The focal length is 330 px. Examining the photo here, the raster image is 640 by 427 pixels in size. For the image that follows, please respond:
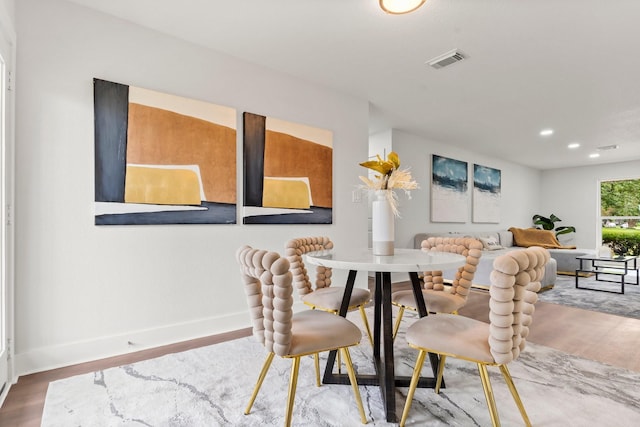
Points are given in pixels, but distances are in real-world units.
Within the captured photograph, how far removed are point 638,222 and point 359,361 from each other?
28.3ft

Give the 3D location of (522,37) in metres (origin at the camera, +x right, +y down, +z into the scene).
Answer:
(1.50, -1.30, 2.43)

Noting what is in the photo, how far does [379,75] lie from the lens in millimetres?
3150

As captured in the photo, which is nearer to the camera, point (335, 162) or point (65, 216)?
point (65, 216)

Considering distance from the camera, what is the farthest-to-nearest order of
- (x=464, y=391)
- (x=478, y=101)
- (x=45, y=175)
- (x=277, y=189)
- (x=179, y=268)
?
(x=478, y=101) → (x=277, y=189) → (x=179, y=268) → (x=45, y=175) → (x=464, y=391)

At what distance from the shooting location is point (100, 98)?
2.21 meters

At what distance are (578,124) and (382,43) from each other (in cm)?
372

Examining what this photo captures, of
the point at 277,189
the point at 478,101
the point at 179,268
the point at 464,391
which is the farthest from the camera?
the point at 478,101

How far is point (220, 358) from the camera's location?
2.16m

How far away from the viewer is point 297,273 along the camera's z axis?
210 cm

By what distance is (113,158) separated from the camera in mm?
2244

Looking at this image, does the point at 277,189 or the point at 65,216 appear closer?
the point at 65,216

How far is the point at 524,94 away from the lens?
3531mm

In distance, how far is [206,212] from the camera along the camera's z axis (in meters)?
2.62

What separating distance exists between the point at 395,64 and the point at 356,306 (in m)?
2.15

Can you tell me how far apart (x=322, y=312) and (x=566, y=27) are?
256 centimetres

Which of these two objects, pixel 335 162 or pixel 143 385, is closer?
pixel 143 385

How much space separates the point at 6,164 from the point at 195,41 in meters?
1.52

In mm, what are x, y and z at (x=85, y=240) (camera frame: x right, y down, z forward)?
(-1550, 178, 2170)

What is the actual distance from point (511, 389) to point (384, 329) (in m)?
0.56

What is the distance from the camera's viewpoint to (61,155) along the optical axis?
2096mm

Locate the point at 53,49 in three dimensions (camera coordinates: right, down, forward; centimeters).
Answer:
(-170, -104, 209)

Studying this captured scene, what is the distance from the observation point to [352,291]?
2.00 metres
